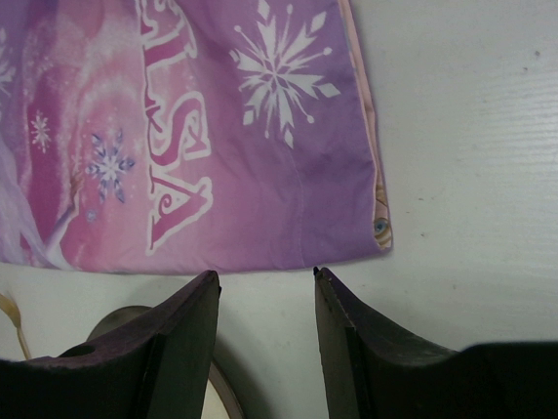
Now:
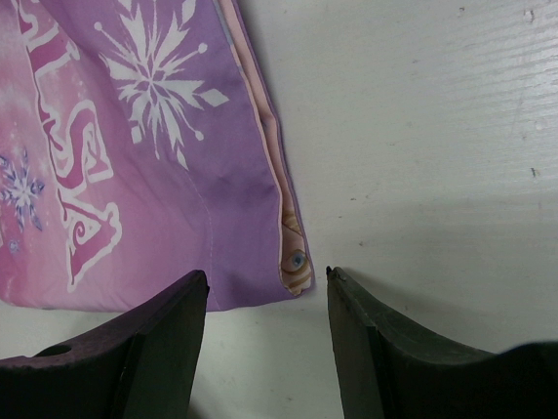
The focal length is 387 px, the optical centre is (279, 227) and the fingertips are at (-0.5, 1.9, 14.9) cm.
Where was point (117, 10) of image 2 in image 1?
[255, 18]
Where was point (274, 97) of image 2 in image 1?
[374, 98]
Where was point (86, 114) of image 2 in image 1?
[192, 103]
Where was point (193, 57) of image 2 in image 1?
[318, 57]
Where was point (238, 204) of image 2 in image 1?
[333, 178]
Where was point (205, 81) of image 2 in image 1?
[324, 76]
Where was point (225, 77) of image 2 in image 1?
[341, 75]
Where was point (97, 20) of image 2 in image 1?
[237, 23]
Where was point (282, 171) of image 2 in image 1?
[376, 154]
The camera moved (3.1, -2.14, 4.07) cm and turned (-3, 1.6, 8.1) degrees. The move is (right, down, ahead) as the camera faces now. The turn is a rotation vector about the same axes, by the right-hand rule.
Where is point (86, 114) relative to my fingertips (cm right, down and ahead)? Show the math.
In image 1: (192, 103)
Lens distortion: small
Corrected for the turn = (192, 103) rotated by (3, -1.6, -8.1) degrees = (160, 94)
Parallax in x = 160 - 86 = 74 px
Pixels from centre = 160 - 279 = -119 px
Depth = (focal length * move right - pixels from centre * move ahead) / parallax = (387 * 3.1 - (-119) * 4.07) / 74 = (1199.7 - (-484.33)) / 74 = 1684.03 / 74 = 22.8 cm
Right of the camera ≈ -11.6 cm
Down from the camera ≈ -6.7 cm
From the fingertips = (right, down, depth) - fingertips = (-11.6, -6.7, 22.8) - (-0.5, 1.9, 14.9) = (-11.1, -8.6, 7.9) cm
Is that point where the fingertips would close? no
